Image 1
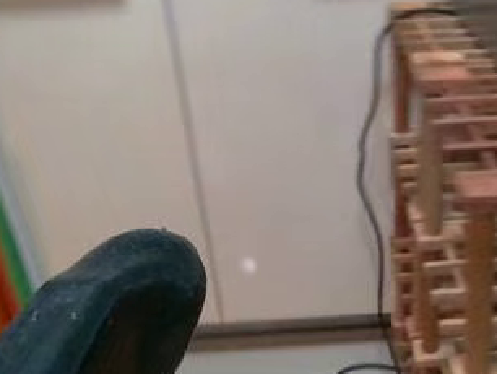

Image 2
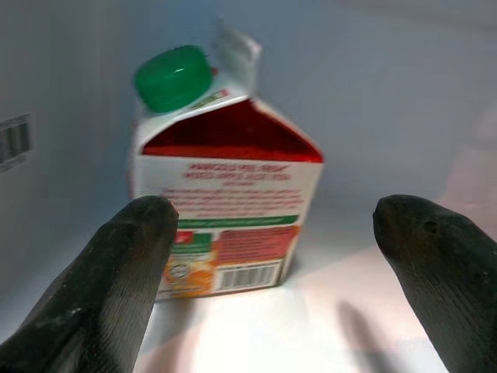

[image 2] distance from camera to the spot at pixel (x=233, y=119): 10 centimeters.
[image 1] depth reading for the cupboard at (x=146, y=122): 96 centimeters.
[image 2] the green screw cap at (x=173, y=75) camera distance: 11 centimeters.
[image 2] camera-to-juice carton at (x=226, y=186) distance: 11 centimeters.
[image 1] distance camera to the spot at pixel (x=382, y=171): 95 centimeters.
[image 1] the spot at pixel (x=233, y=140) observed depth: 95 centimeters.
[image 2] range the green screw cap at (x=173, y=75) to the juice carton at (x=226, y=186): 4 centimeters.
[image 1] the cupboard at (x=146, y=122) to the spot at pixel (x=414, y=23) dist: 40 centimeters.
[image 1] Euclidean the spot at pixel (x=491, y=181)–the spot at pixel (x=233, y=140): 56 centimeters.
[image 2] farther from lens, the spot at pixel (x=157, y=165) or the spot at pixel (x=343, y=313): The spot at pixel (x=343, y=313).
